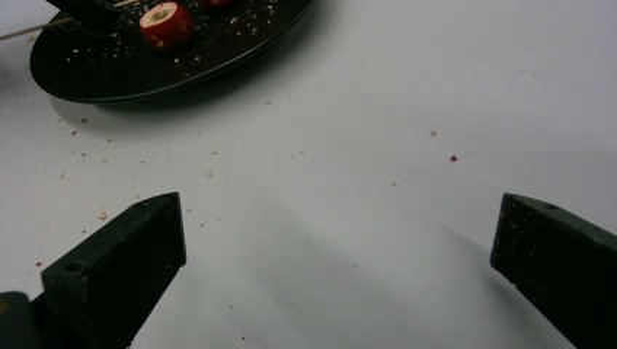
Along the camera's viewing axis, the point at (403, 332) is 3.8 inches out.
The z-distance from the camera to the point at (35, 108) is 8.3 inches.
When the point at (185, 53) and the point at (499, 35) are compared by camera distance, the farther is the point at (185, 53).
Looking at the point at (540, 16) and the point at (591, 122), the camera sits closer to the point at (591, 122).
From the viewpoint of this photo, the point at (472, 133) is 5.3 inches away.
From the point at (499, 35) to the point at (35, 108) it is 11.4 inches.
